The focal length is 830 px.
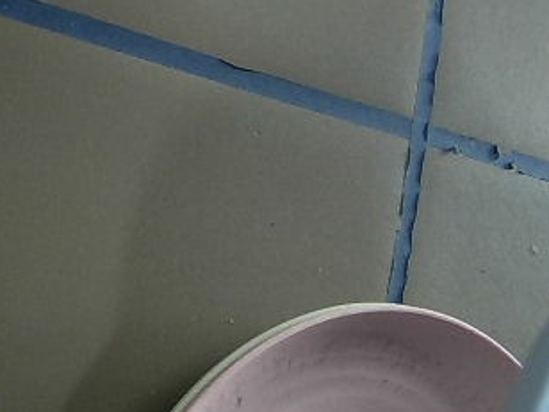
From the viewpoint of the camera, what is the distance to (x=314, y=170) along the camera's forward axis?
36.5 cm

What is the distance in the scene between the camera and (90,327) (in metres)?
0.313

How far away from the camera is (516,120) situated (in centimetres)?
42.3

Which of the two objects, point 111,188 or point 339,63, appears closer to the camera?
point 111,188

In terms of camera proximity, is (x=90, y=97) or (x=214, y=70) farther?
(x=214, y=70)

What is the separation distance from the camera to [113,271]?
318mm

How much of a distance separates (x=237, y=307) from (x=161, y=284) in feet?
0.116

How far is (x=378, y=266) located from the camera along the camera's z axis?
37.9cm

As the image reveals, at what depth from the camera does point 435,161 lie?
1.305 ft

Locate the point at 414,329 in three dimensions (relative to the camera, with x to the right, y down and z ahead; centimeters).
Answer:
(5.8, 5.1, 34.6)

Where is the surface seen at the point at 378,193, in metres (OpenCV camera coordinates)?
(0.047, -0.006, 0.381)

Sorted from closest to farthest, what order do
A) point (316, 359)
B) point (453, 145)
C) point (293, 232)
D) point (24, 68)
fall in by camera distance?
point (24, 68)
point (316, 359)
point (293, 232)
point (453, 145)

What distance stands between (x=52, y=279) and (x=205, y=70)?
10.6cm

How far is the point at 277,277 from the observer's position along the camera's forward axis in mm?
353

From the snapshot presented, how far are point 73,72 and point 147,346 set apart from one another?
11.0 cm

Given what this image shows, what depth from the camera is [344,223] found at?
0.372m

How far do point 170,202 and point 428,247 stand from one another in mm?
132

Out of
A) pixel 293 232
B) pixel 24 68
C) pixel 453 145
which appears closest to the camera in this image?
pixel 24 68

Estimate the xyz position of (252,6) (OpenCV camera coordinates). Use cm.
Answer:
(-1.0, -8.5, 35.3)

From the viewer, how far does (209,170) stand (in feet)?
1.116

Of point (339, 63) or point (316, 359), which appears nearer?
point (316, 359)

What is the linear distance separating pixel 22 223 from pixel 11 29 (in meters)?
0.072

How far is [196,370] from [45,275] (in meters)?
0.073
